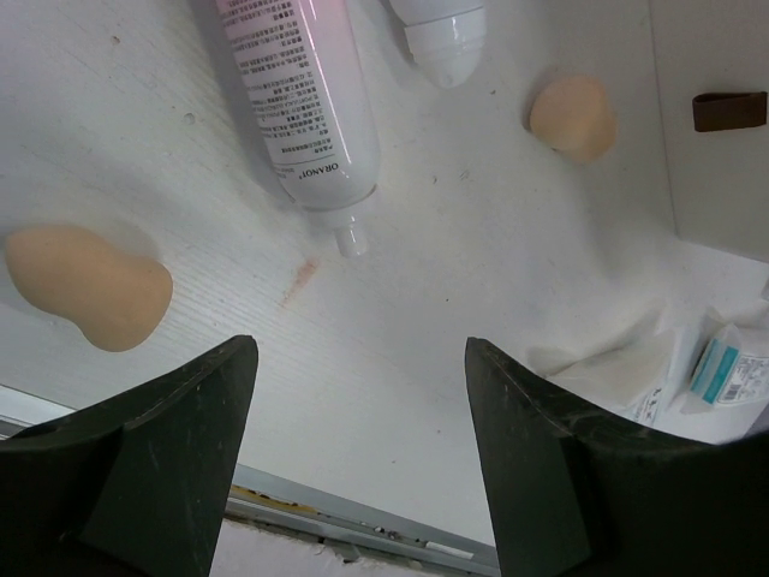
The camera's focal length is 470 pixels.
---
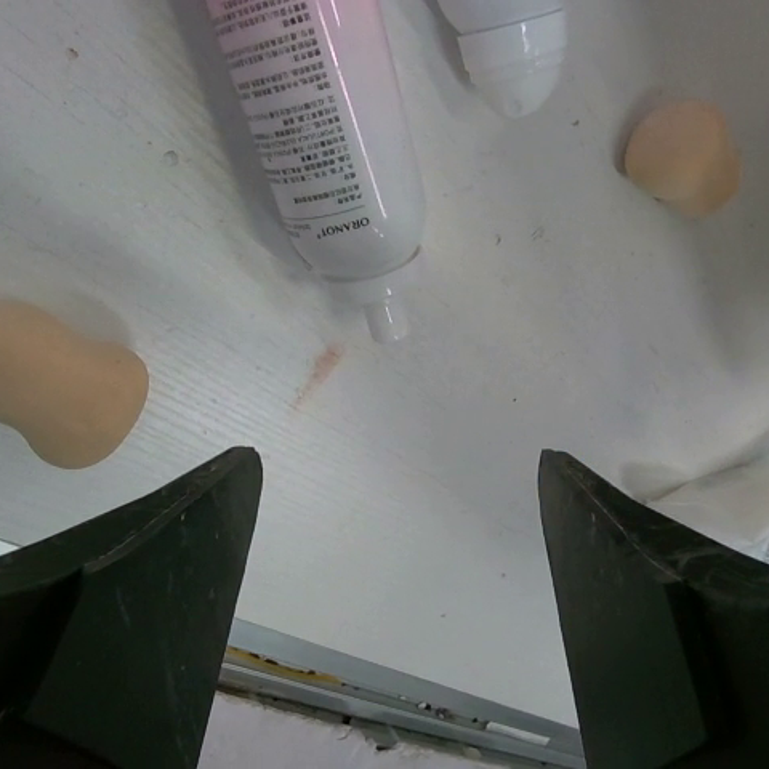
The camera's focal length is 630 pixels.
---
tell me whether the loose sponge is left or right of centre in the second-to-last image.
left
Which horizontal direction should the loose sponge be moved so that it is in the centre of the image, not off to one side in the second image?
right
